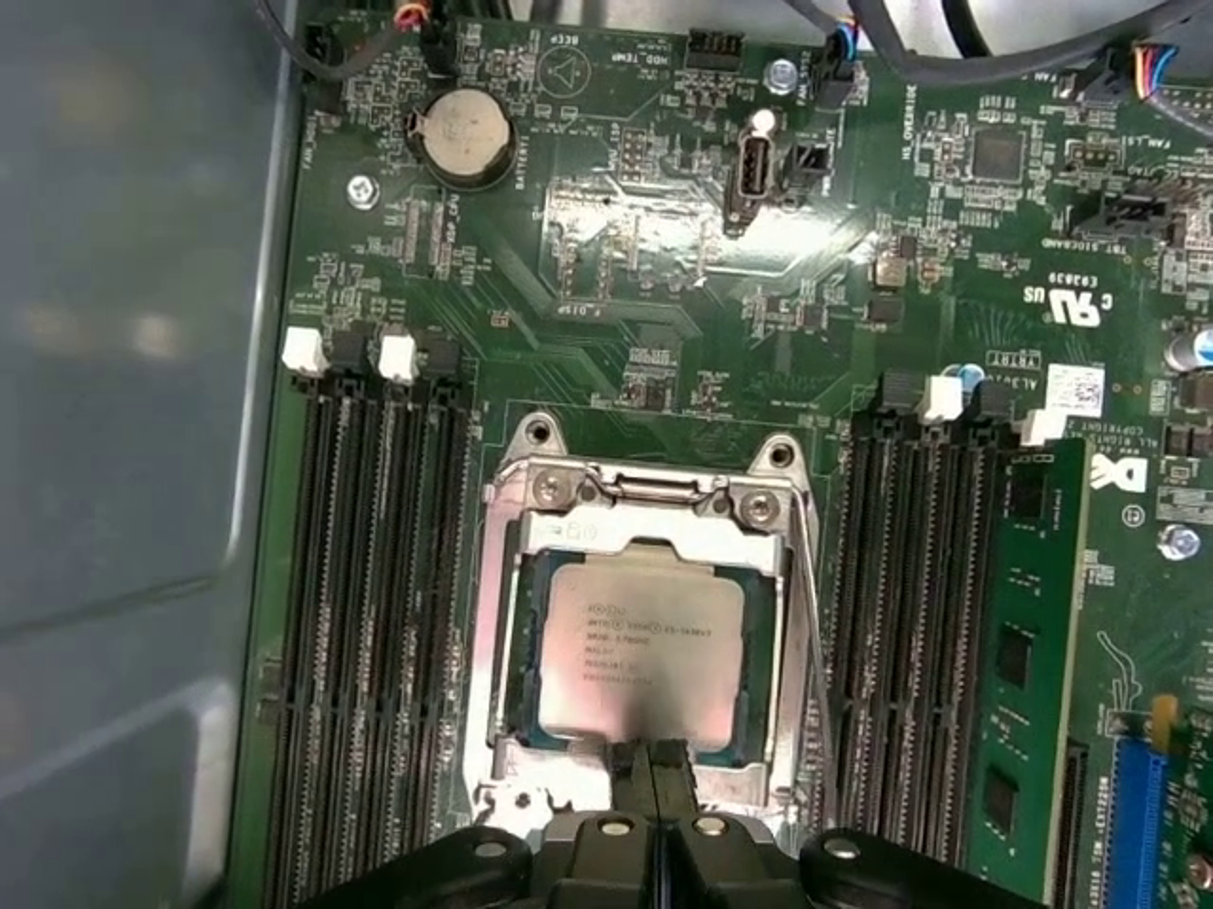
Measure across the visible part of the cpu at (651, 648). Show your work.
Physical span ≈ 4.4 cm
Edge pixels: (541, 636), (742, 658)
Span in pixels = √((742 - 541)² + (658 - 636)²) = 202 px
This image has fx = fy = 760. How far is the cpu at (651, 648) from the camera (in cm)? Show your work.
Depth = focal length · physical span / span in pixels = 760 · 4.4 / 202 = 16.6 cm
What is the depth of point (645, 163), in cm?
17.4
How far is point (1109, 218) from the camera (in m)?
0.165
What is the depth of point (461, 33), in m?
0.176
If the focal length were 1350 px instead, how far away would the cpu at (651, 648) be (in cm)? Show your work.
Depth = focal length · physical span / span in pixels = 1350 · 4.4 / 202 = 29.4 cm
